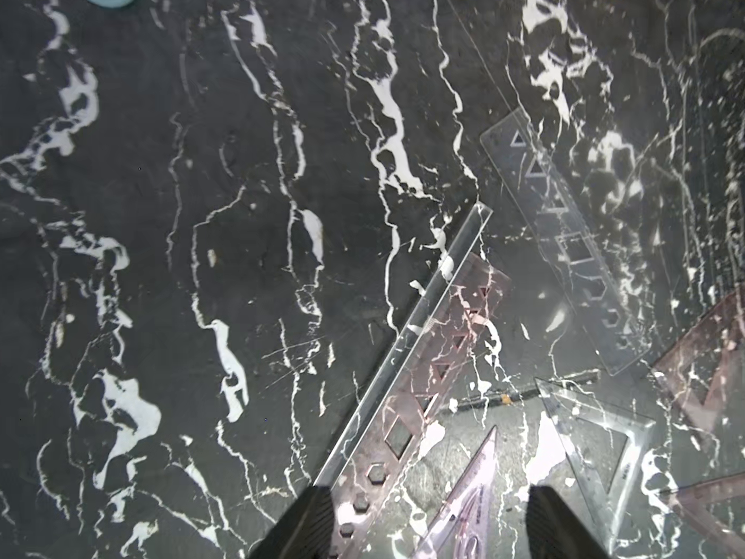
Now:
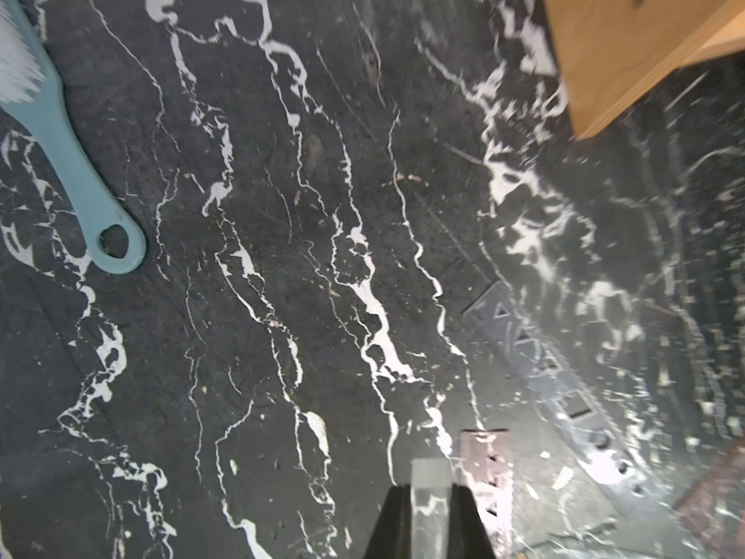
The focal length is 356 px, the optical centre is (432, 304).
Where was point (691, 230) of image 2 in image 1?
[696, 100]
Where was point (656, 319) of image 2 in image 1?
[656, 179]
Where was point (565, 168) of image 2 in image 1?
[594, 12]
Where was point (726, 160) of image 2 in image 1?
[732, 42]
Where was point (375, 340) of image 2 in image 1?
[388, 145]
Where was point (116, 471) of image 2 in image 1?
[65, 240]
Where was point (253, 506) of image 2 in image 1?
[229, 306]
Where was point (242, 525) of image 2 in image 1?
[212, 326]
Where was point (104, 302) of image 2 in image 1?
[79, 37]
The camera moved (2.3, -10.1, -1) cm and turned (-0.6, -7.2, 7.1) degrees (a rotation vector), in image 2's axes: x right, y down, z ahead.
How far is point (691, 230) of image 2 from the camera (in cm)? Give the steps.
Same point in image 1: (696, 100)
Lens distortion: small, but non-square pixels can throw off triangulation
Estimated depth ≈ 20.8 cm
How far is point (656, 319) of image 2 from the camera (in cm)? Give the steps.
Same point in image 1: (656, 179)
Lens distortion: small, but non-square pixels can throw off triangulation
Estimated depth ≈ 21.0 cm
